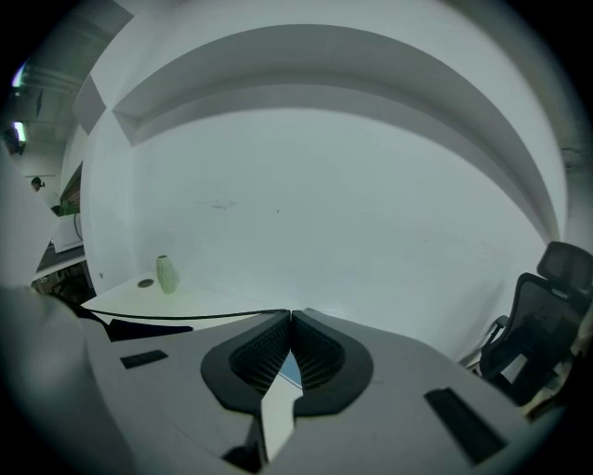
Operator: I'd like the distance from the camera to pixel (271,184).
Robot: That's 12.6 in.
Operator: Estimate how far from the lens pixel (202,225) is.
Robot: That's 14.0 in.
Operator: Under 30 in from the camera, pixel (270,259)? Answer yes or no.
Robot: Yes
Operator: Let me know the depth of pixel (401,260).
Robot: Somewhere near 12.3 in.
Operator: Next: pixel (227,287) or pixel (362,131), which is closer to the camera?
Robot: Pixel (362,131) is nearer.
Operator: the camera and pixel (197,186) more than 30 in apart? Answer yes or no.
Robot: No
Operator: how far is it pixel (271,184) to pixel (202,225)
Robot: Around 9.2 in.
